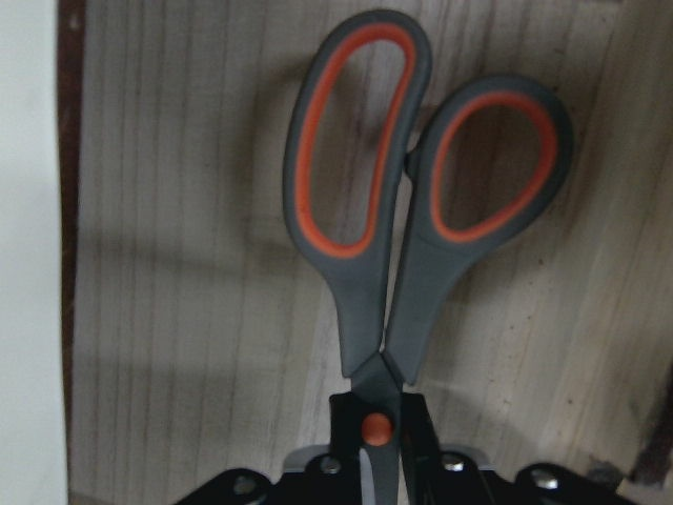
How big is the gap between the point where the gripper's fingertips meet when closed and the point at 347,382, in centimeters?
3.0

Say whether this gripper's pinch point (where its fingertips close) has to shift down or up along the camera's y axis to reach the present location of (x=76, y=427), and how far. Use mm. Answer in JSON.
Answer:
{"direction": "down", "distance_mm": 21}

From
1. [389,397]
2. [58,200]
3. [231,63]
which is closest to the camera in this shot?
[389,397]

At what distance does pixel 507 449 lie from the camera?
0.182m

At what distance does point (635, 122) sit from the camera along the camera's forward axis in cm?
15.0

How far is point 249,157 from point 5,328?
0.113 meters

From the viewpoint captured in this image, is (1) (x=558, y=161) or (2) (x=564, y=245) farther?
(2) (x=564, y=245)

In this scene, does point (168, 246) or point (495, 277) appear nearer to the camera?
point (495, 277)

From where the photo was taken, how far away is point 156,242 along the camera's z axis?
190 millimetres

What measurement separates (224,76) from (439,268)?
100mm

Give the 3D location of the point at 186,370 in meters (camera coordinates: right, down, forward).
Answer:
(-0.064, 0.049, 0.201)

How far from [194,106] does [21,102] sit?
5.8 centimetres

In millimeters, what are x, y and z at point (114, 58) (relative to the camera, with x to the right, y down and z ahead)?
(-83, -71, 177)

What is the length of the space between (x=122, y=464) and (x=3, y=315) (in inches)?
3.43

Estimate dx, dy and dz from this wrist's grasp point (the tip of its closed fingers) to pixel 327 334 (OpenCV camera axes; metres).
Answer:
(-0.017, -0.027, 0.025)

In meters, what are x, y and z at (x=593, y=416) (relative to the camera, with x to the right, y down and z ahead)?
(0.090, 0.059, 0.173)

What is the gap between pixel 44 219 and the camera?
18.4 cm

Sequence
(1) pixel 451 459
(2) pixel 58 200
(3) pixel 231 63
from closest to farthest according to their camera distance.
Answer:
(1) pixel 451 459 < (3) pixel 231 63 < (2) pixel 58 200

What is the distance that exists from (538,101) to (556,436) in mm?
121

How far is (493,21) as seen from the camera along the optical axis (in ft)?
0.496

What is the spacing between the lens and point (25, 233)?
0.179 meters

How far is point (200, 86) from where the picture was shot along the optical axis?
0.173 m

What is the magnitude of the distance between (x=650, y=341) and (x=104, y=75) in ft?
0.705

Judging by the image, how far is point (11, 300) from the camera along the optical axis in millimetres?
181

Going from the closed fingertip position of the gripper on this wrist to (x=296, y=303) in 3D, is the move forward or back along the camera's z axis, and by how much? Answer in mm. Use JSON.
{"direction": "forward", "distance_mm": 25}

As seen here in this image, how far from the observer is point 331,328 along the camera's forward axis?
7.27 inches

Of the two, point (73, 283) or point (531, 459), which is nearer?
point (531, 459)
